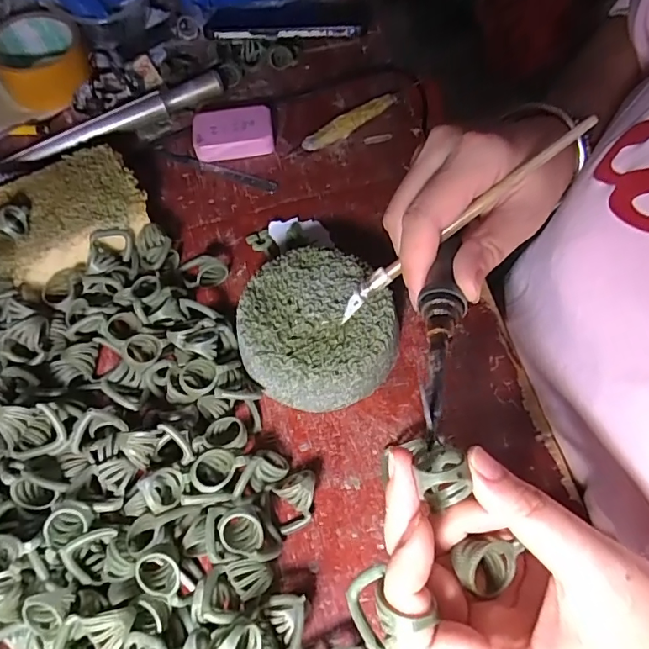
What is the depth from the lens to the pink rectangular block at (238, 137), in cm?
44.5
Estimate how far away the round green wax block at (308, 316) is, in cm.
33.8
